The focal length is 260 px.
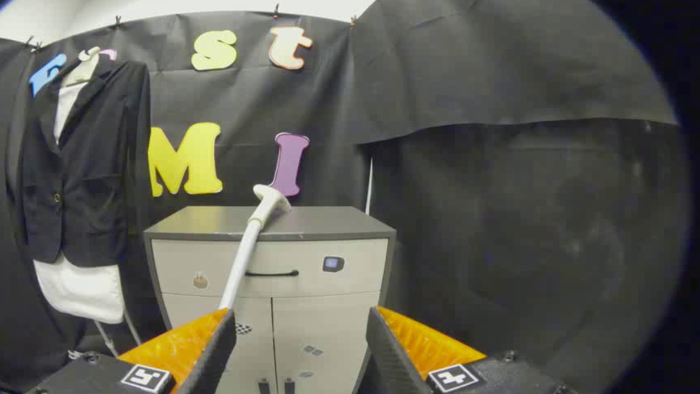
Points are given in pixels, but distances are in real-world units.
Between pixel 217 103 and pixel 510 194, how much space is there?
41.12 inches

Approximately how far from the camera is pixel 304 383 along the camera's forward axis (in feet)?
1.796

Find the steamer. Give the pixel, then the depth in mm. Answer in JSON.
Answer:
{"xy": [253, 238], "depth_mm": 441}

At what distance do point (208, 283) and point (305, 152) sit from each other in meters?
0.740

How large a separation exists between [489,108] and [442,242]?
0.408 meters

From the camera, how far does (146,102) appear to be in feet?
1.604

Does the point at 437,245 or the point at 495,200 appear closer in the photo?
the point at 495,200

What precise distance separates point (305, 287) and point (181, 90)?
990 millimetres

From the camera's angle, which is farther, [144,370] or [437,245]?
[437,245]

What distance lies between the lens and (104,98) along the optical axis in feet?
1.306

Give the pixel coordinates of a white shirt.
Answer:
(82, 293)

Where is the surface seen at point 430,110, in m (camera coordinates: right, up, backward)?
(0.213, 0.250, -0.616)

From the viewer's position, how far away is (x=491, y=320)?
0.481 metres

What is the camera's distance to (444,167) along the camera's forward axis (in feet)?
2.222

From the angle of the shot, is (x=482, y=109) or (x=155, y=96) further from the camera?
(x=155, y=96)

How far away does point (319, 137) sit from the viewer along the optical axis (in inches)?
42.02

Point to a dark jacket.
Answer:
(82, 165)

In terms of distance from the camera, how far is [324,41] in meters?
1.011

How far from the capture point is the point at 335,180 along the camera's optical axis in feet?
3.582

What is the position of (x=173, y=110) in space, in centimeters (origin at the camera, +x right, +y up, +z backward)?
(-68.5, 41.6, -82.7)
